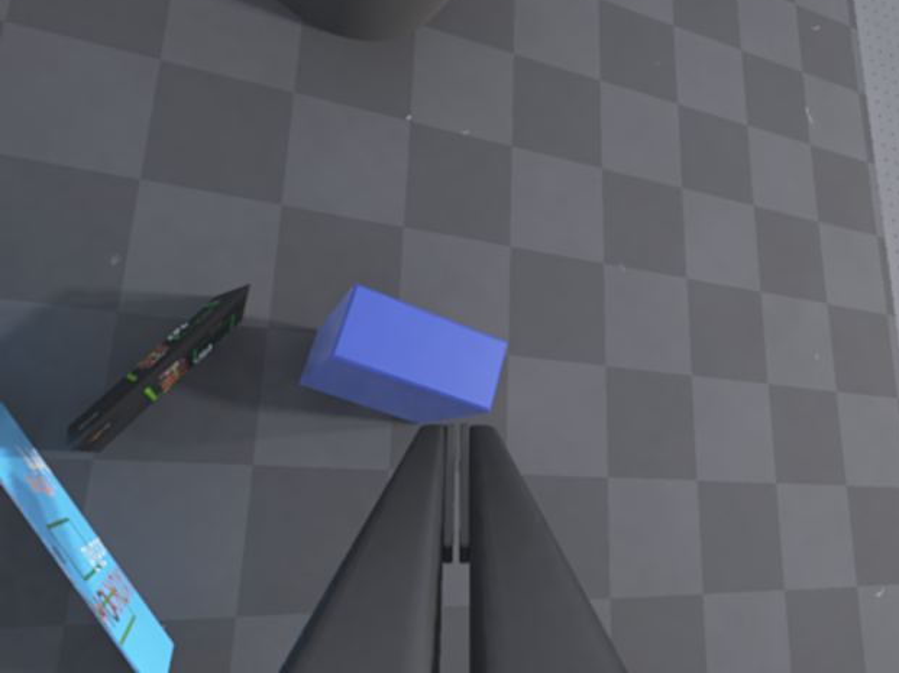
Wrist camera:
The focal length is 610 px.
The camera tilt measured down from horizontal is 67°.
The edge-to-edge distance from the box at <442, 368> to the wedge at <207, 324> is 26 millimeters.
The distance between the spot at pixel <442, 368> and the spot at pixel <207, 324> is 65 millimeters.
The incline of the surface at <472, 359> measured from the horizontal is 0°.
